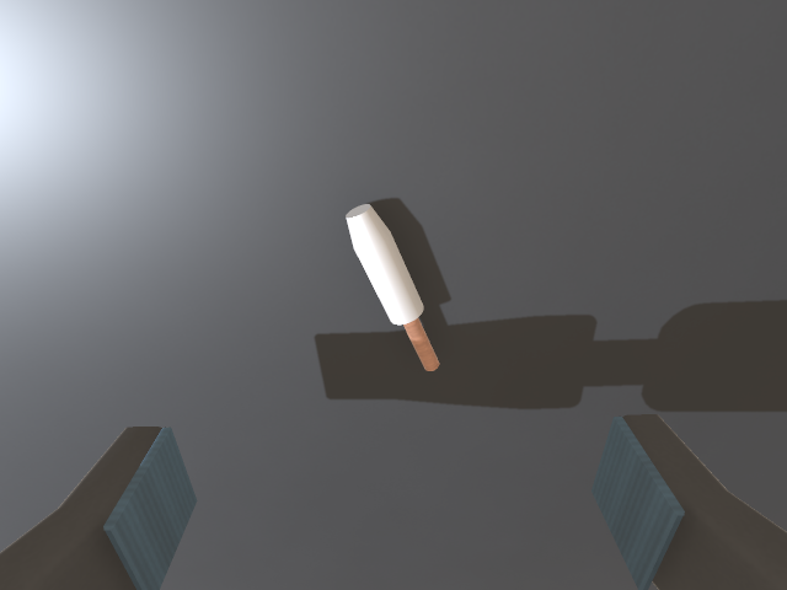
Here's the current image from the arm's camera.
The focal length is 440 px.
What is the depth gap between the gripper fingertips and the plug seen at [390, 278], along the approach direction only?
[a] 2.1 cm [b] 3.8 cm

[a]

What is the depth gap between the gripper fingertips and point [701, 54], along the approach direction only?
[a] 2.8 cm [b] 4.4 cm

[a]

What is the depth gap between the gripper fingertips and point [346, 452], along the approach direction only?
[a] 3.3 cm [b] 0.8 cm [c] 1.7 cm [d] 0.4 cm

[a]

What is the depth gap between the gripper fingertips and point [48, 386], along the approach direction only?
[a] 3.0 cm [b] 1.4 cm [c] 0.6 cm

[a]

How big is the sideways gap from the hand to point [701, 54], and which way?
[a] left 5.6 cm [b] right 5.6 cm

[b]

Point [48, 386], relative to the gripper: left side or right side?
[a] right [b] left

[b]

